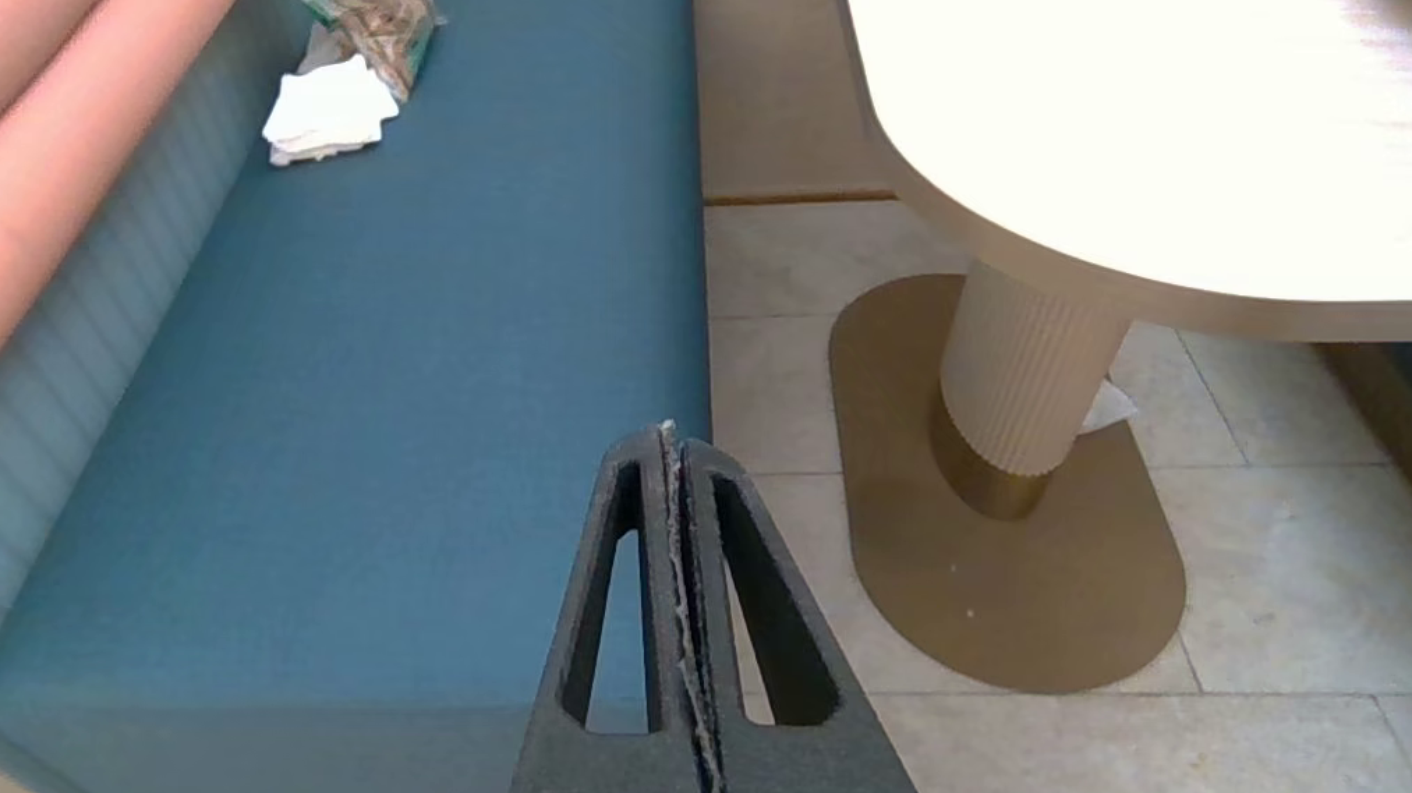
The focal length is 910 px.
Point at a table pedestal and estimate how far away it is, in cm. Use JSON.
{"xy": [1016, 559], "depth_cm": 106.2}
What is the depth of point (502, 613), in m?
0.577
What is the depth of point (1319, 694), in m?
0.932
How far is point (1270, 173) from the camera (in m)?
0.359
